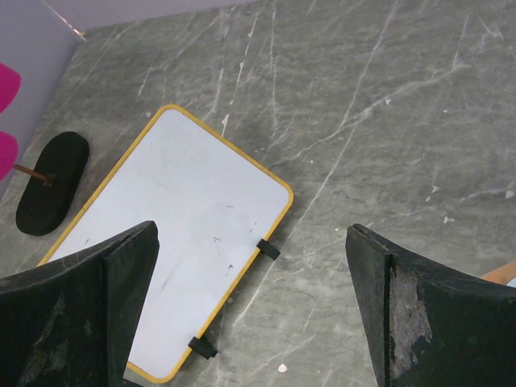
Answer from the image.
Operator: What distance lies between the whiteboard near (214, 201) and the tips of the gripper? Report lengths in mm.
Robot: 267 mm
